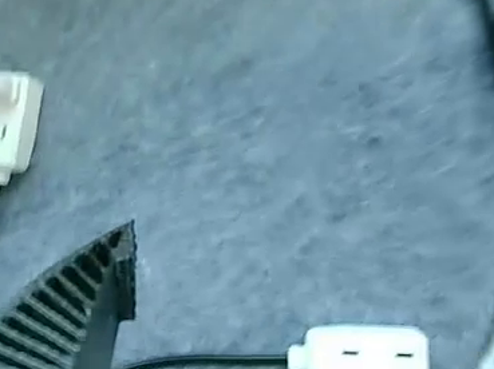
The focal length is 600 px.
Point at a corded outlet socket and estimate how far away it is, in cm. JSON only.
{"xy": [359, 364], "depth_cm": 25.1}
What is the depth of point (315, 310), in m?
0.277
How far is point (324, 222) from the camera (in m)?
0.281
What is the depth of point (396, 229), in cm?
27.2
